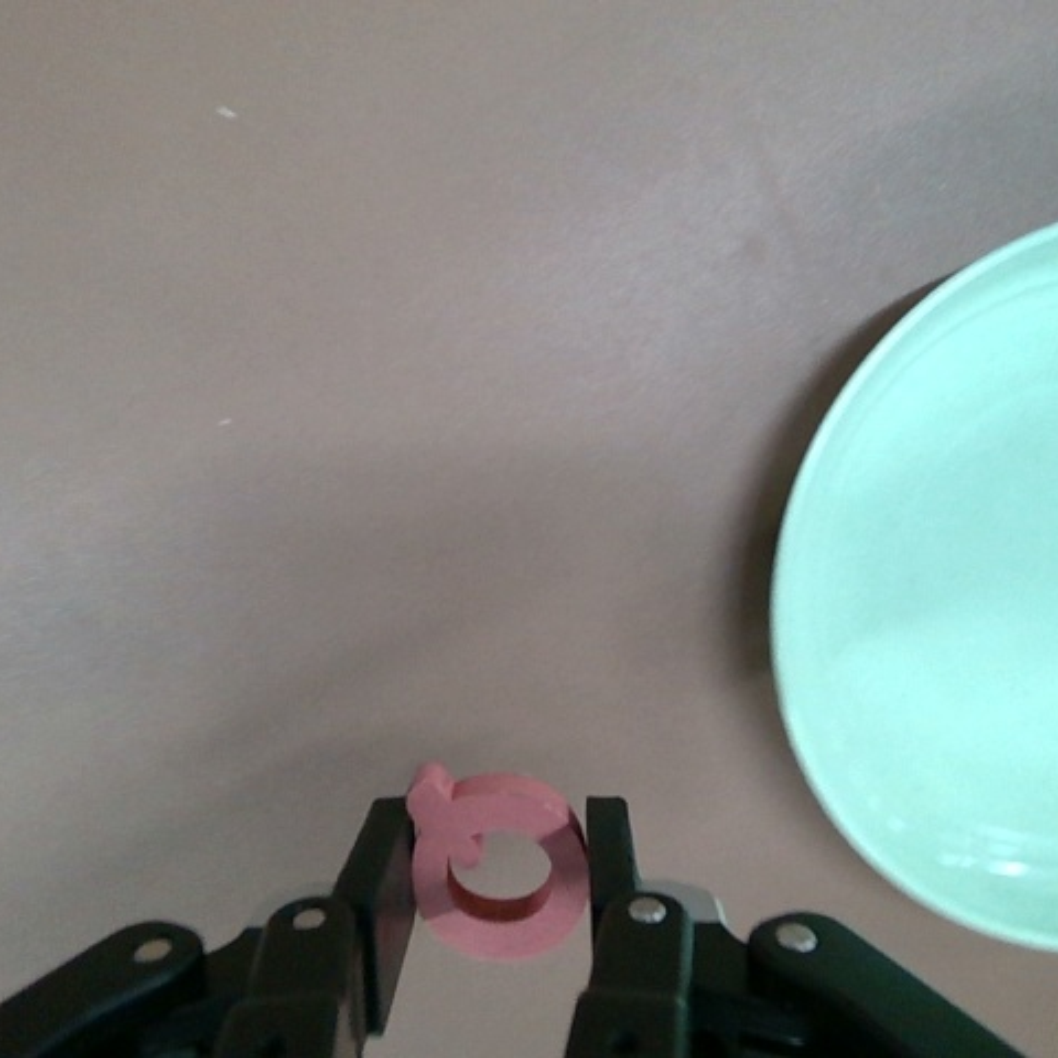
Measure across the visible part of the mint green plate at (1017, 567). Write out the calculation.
Physical size: about 18.5 cm
Edges: (1012, 245), (1012, 940)
Apparent size = 940 - 245 = 695 px
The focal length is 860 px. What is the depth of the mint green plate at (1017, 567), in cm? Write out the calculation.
Distance = focal length * physical size / apparent size = 860 * 18.5 / 695 = 22.9 cm
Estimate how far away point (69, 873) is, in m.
0.251
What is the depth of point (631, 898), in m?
0.119
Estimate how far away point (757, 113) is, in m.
0.225
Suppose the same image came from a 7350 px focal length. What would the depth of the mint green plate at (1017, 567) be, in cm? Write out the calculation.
Distance = focal length * physical size / apparent size = 7350 * 18.5 / 695 = 195.6 cm
